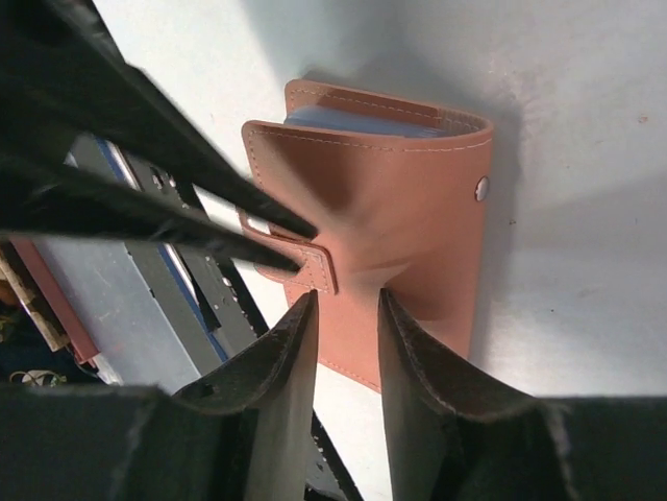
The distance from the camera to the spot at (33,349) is 92.0 cm.
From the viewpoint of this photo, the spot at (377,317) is 14.9 cm away.
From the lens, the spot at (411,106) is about 12.5 cm away.
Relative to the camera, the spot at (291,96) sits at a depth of 15.4 cm.
